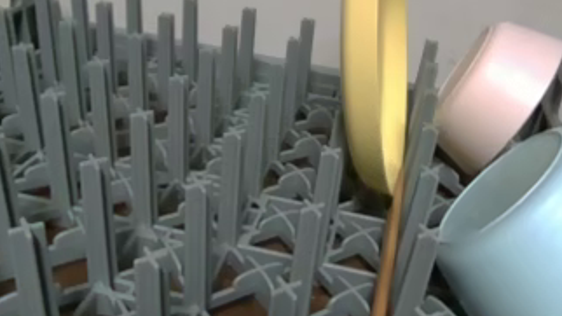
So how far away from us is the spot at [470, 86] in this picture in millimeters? 375 mm
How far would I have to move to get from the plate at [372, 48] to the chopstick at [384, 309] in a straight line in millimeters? 134 mm
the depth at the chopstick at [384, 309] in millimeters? 279 mm
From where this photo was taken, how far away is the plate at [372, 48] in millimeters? 294 mm
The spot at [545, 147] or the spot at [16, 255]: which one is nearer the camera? The spot at [16, 255]
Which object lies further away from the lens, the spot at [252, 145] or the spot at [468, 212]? The spot at [252, 145]
